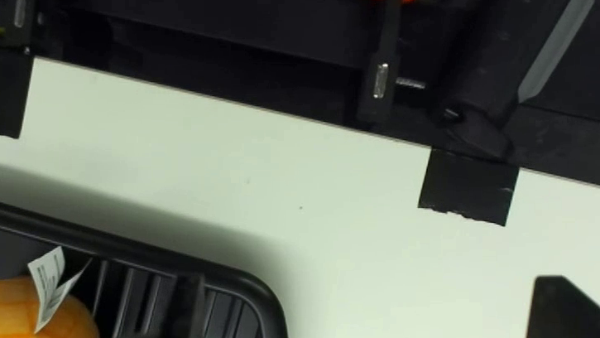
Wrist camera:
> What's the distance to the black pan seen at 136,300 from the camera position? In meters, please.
Roughly 0.363 m.
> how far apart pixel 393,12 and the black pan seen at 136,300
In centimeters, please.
Roughly 22.5 cm.
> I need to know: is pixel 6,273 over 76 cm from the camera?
No.
